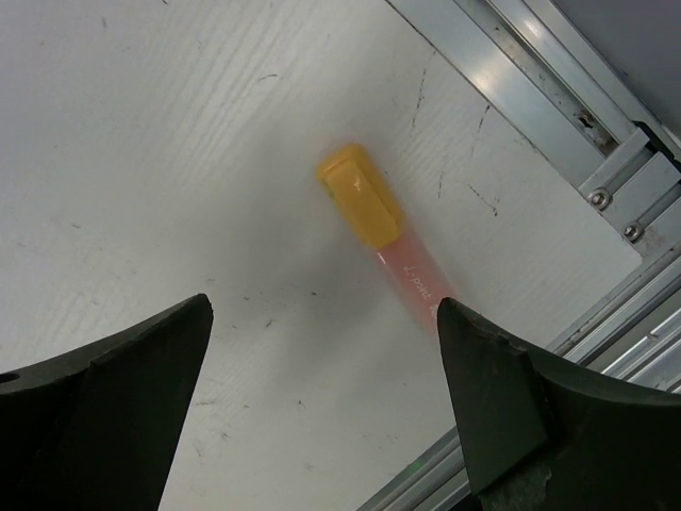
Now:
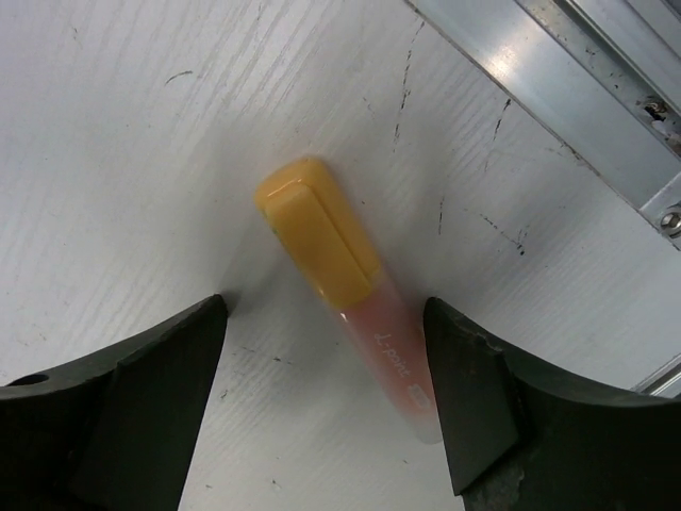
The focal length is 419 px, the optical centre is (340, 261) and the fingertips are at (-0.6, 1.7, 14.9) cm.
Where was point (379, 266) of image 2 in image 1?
[402, 218]
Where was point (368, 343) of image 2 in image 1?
[399, 274]
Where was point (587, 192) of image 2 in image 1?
[540, 172]
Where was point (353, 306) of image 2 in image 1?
[386, 246]
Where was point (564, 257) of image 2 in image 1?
[524, 218]
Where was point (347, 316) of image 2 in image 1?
[382, 254]
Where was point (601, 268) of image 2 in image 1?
[551, 229]
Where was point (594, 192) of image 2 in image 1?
[545, 172]
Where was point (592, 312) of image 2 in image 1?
[544, 261]
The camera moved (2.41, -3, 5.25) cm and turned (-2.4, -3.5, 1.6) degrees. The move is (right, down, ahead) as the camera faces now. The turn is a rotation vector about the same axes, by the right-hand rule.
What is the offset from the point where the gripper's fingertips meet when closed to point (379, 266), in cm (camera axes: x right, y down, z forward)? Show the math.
In image 1: (402, 218)
Lens distortion: small
Corrected for the turn = (402, 218) rotated by (2.4, 3.5, -1.6) degrees = (427, 197)
Shift in y = 197 - 266 = -69 px
Pixels from centre = 197 - 261 = -64 px
Depth = (focal length * move down - pixels from centre * move ahead) / shift = (419 * (-3) - (-64) * 5.25) / (-69) = (-1257 - (-336)) / (-69) = -921 / (-69) = 13.3 cm
Right of the camera = (x - centre x) * depth / focal length = (379 - 340) * 13.3 / 419 = 1.2 cm
Down from the camera = (y - centre y) * depth / focal length = (266 - 261) * 13.3 / 419 = 0.2 cm
Offset = (right, down, depth) - fingertips = (1.2, 0.2, 13.3) - (-0.6, 1.7, 14.9) = (1.8, -1.5, -1.6) cm
Between the fingers? no
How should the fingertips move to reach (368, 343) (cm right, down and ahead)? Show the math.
In image 1: (399, 274)
Lens distortion: small
Corrected for the turn = (399, 274) rotated by (2.4, 3.5, -1.6) degrees = (425, 254)
Shift in y = 254 - 343 = -89 px
Pixels from centre = 254 - 261 = -7 px
Depth = (focal length * move down - pixels from centre * move ahead) / shift = (419 * (-3) - (-7) * 5.25) / (-89) = (-1257 - (-36.75)) / (-89) = -1220.25 / (-89) = 13.7 cm
Right of the camera = (x - centre x) * depth / focal length = (368 - 340) * 13.7 / 419 = 0.9 cm
Down from the camera = (y - centre y) * depth / focal length = (343 - 261) * 13.7 / 419 = 2.7 cm
Offset = (right, down, depth) - fingertips = (0.9, 2.7, 13.7) - (-0.6, 1.7, 14.9) = (1.5, 1.0, -1.2) cm
Between the fingers? yes
